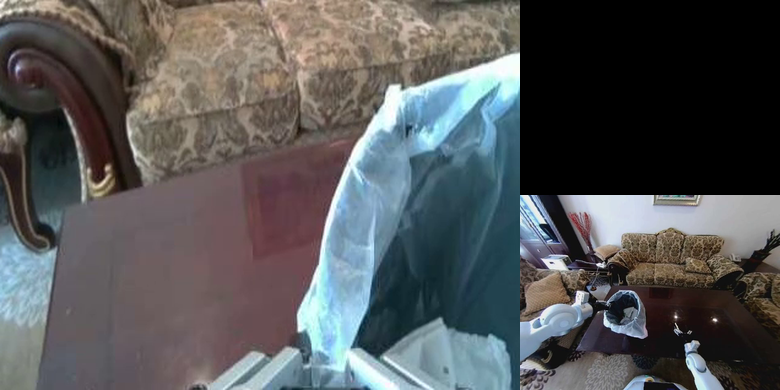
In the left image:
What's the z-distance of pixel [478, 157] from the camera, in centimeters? 27.5 cm
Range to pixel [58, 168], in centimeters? 170.7 cm
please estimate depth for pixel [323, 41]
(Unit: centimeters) 133.6 cm
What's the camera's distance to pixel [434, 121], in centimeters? 25.4 cm
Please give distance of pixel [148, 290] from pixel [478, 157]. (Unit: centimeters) 57.4 cm
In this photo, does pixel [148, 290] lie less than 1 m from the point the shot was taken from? yes
